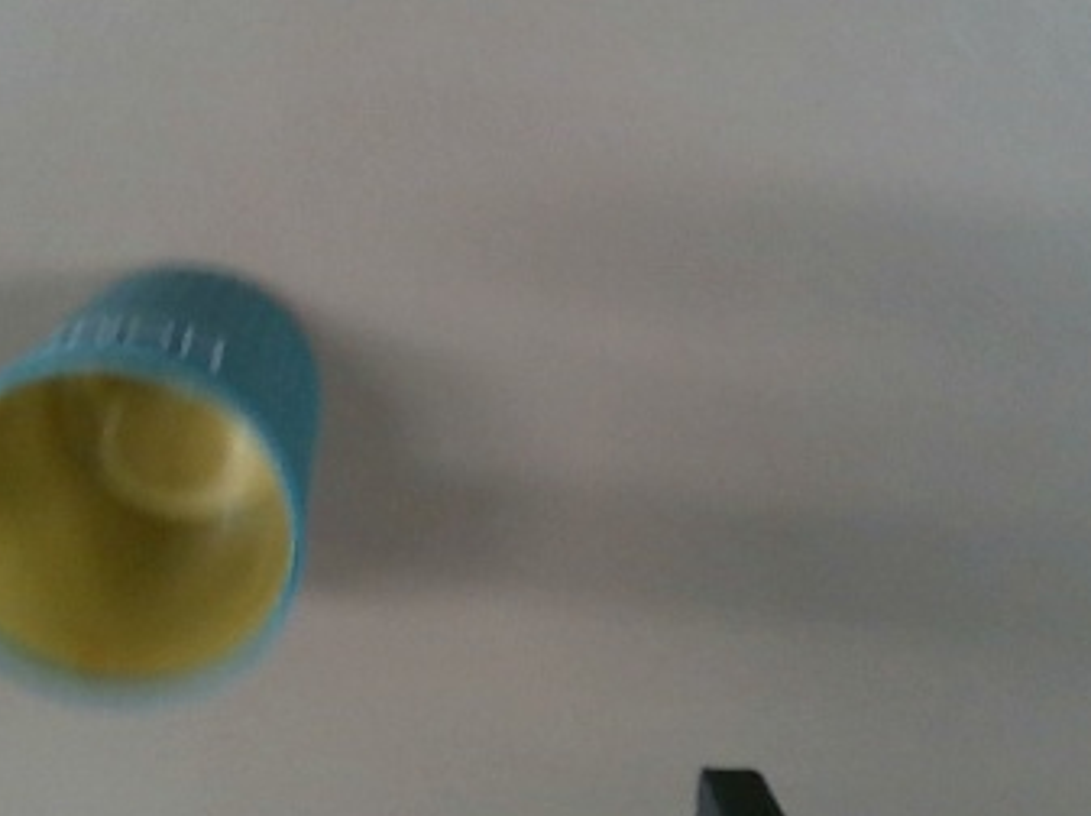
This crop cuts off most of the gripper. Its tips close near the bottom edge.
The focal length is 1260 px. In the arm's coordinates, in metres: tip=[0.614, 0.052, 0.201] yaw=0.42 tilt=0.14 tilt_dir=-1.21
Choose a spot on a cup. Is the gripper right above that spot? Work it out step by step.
Cup: at (95, 503)
Going straight down, the gripper lands at: (382, 367)
Error right in the picture ~ -0.081 m
Error up in the picture ~ -0.034 m
Picture right, in the arm's axes = (cos(yaw), sin(yaw)) = (cos(0.42), sin(0.42)) = (0.913, 0.408)
Picture up, in the arm's axes = (-sin(yaw), cos(yaw)) = (-0.408, 0.913)
Move = error right * picture right + error up * picture up = -0.081 * (0.913, 0.408) + (-0.034) * (-0.408, 0.913) = (-0.060, -0.064) m
Goal = tip + move = (0.614, 0.052) + (-0.060, -0.064) = (0.554, -0.012) m
Distance to move = sqrt((-0.060)**2 + (-0.064)**2) = 0.088 m
Lined up (within 0.02 m)? 0.088 >= 0.02, so no
